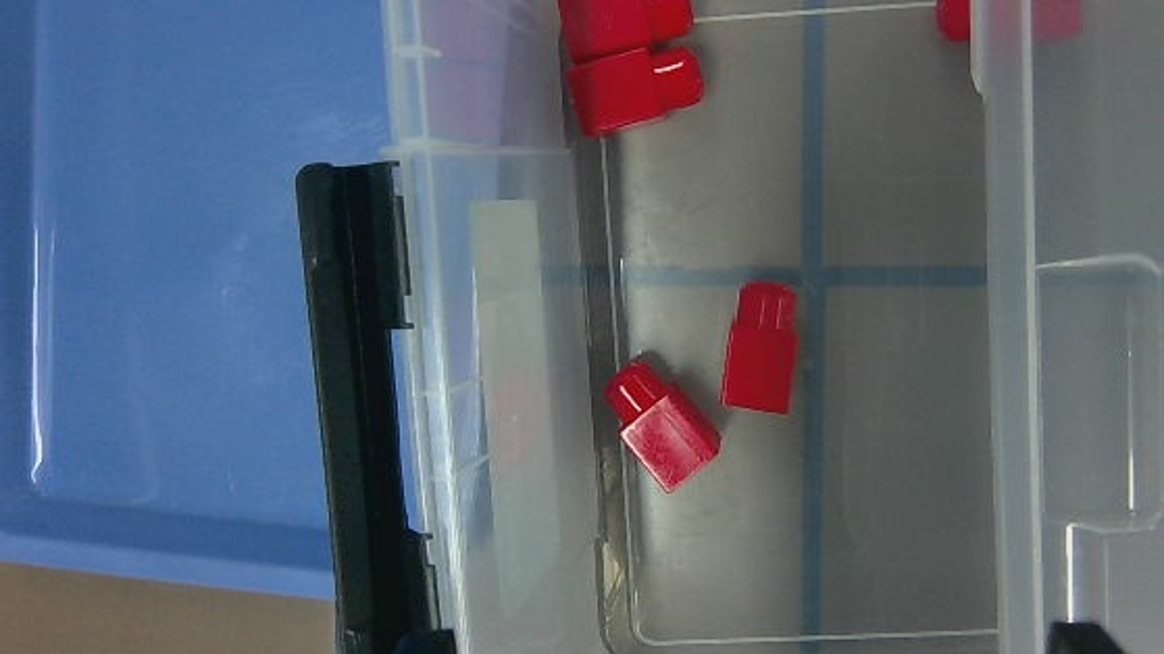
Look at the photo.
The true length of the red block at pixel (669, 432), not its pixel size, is 0.056 m.
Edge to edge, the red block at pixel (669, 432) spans 0.033 m.
